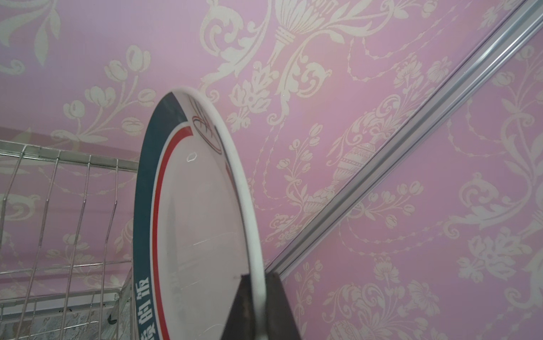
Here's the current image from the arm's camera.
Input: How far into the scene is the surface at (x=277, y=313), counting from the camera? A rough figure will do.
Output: 3 in from the camera.
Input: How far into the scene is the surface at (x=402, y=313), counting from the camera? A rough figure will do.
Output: 18 in from the camera.
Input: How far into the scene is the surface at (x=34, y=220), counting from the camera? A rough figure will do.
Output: 12 in from the camera.
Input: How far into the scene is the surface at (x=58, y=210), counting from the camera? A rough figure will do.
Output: 12 in from the camera.
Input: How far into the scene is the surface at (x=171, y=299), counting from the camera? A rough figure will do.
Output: 8 in from the camera.
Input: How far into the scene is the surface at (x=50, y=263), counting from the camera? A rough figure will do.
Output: 14 in from the camera.
